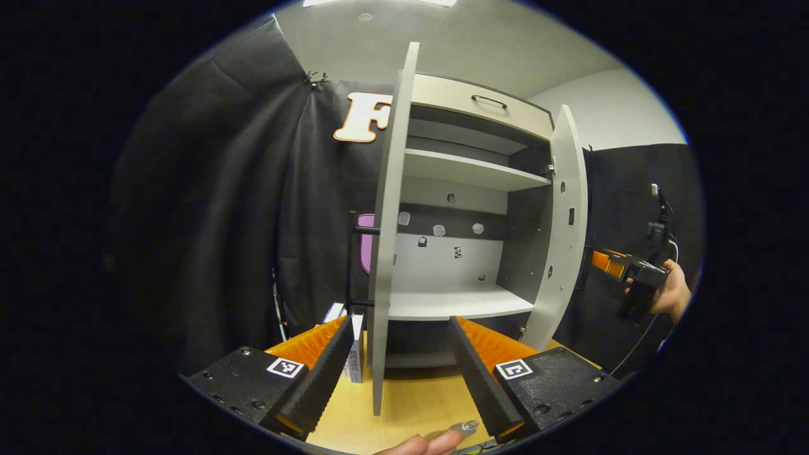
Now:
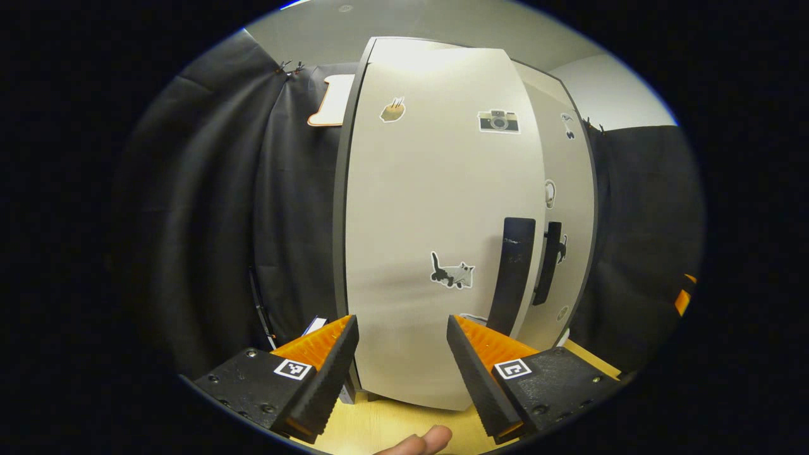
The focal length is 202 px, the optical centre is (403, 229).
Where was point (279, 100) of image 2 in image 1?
[306, 110]
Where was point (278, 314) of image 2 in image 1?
[293, 302]
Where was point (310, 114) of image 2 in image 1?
[336, 128]
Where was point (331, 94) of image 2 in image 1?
[354, 111]
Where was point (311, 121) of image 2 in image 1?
[336, 135]
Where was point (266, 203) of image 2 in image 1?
[292, 203]
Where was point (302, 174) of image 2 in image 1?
[326, 181]
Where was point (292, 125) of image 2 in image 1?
[317, 135]
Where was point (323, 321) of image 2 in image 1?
[340, 305]
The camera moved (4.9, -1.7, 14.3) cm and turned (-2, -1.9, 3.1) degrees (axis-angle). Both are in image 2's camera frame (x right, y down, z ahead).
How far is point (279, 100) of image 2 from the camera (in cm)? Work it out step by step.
In image 1: (306, 110)
Lens distortion: too large to triangulate
Estimated depth ≈ 53.5 cm
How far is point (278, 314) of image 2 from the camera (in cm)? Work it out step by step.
In image 1: (293, 302)
Lens distortion: too large to triangulate
Estimated depth ≈ 59.2 cm
